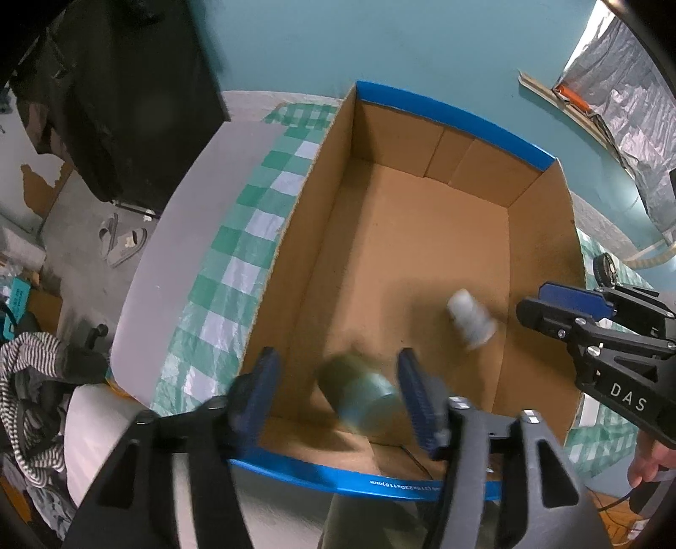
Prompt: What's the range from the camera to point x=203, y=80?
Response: 24.3 inches

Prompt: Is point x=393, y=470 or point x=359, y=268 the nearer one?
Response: point x=393, y=470

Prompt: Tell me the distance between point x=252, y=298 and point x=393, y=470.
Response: 7.4 inches

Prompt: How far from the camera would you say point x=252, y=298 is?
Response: 9.3 inches

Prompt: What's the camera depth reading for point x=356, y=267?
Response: 9.8 inches

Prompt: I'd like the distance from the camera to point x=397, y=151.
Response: 10.1 inches

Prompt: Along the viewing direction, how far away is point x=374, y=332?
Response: 9.1 inches

